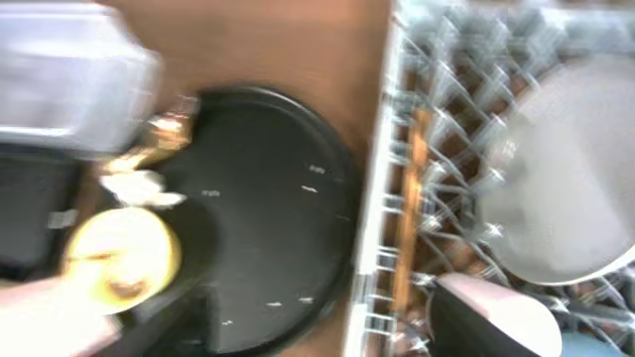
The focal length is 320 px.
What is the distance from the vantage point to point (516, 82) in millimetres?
401

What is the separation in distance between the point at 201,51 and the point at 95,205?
0.282 meters

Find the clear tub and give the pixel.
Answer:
[69, 69]

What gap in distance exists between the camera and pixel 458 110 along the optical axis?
1.325 feet

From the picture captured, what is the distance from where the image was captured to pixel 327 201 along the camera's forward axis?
0.408 metres

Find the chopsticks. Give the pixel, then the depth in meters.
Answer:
(407,212), 0.371 meters

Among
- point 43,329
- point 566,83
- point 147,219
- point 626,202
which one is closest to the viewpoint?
point 626,202

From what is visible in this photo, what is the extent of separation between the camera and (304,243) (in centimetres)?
39.9

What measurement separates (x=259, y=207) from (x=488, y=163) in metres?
0.285

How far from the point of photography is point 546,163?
1.014 feet

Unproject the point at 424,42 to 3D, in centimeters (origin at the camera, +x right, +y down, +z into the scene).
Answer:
(14.8, -18.2, 43.2)

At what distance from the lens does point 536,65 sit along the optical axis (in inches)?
15.83

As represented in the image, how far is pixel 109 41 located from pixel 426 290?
502 mm

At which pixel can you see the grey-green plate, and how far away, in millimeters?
[566, 178], 286 millimeters

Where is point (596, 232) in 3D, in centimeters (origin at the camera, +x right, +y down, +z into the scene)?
(21.5, 4.2, 24.3)

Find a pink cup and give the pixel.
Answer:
(491, 317)

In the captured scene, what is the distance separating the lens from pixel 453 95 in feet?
1.333

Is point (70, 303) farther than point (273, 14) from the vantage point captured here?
No

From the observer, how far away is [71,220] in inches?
17.99

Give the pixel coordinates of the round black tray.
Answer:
[279, 209]

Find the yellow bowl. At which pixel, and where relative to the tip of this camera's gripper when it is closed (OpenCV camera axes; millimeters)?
[124,260], offset (-243, 71, 314)

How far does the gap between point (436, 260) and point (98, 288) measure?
1.336ft

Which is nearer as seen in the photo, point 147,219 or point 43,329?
point 147,219
